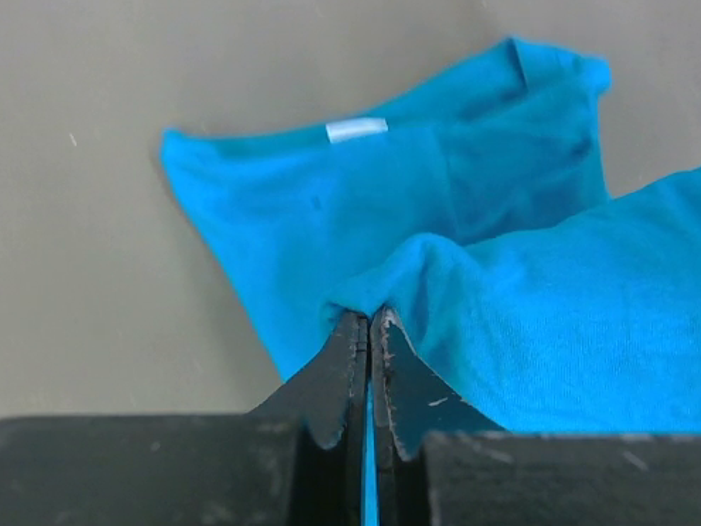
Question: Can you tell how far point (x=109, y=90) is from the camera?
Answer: 24.1 cm.

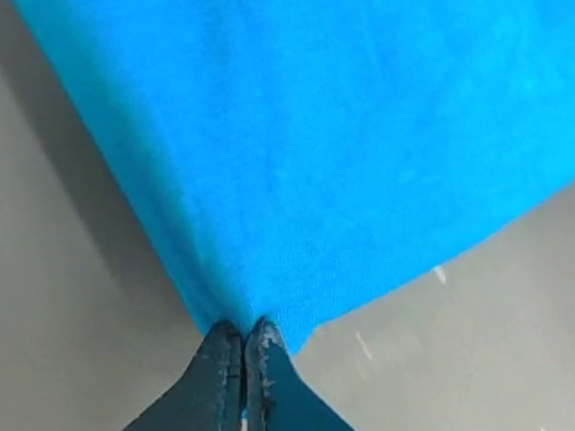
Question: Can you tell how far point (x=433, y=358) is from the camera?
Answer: 19.4 cm.

